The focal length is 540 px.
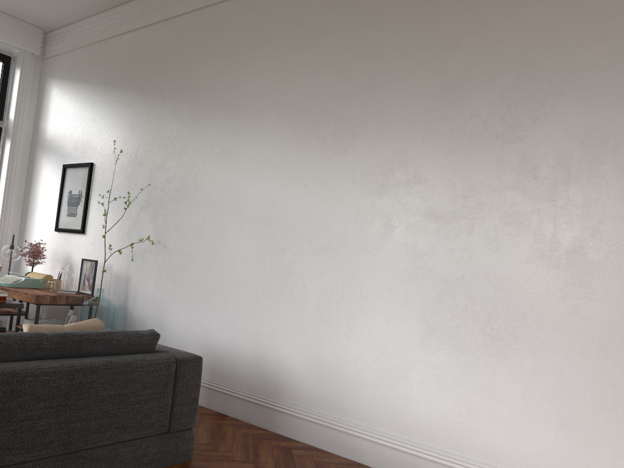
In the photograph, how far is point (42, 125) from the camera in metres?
6.99

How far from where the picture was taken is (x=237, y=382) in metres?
4.43

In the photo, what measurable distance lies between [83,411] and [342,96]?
2.75 metres

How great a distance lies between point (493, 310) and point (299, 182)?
180cm

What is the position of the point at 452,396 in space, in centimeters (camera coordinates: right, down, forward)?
(86, 92, 332)

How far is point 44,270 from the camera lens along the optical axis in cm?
657

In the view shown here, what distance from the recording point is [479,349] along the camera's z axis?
3.25 m

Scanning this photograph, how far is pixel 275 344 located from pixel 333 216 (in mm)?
1109

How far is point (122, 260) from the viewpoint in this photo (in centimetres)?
560

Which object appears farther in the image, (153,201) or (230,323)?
(153,201)

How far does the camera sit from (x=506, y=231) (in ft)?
10.6

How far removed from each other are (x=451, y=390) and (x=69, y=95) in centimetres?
578

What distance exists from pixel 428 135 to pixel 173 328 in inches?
114

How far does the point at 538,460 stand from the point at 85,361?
2.51 m

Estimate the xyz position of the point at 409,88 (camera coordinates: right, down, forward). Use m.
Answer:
(0.67, -1.09, 3.73)

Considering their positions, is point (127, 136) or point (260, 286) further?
point (127, 136)

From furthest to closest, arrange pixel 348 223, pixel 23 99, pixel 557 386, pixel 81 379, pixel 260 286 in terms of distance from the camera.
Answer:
pixel 23 99
pixel 260 286
pixel 348 223
pixel 557 386
pixel 81 379

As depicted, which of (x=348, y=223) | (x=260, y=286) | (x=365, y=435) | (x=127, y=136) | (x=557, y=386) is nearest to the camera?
(x=557, y=386)

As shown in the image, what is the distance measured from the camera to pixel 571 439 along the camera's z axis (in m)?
2.90

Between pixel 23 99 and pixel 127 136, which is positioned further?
pixel 23 99

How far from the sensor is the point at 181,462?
10.8 feet

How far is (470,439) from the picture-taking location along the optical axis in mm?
3224

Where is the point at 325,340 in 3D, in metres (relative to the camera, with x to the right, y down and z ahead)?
(0.10, 0.69, 3.94)
